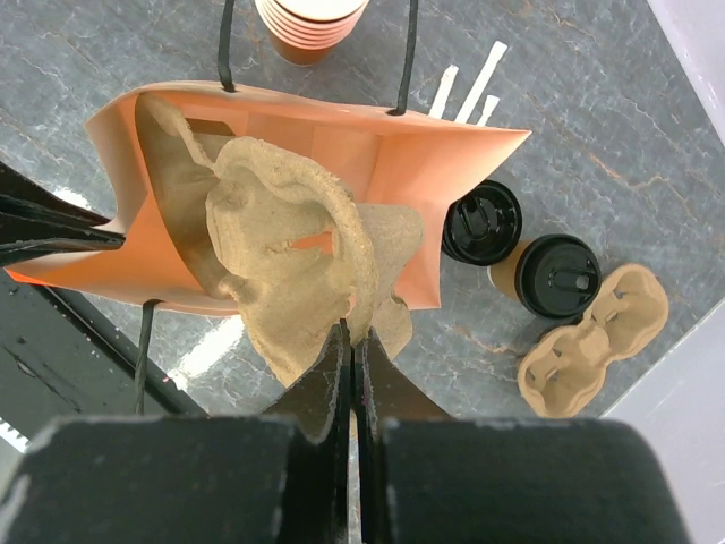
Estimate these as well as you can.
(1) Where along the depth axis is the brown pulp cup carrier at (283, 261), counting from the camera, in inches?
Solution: roughly 7.7 in
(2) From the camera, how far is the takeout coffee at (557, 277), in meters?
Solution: roughly 0.433 m
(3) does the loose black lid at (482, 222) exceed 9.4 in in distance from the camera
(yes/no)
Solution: yes
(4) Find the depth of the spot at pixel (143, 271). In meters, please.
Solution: roughly 0.236 m
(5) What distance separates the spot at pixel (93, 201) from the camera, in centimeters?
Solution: roughly 43.1 cm
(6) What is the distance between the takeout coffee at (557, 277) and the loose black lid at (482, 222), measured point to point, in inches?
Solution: roughly 3.8 in
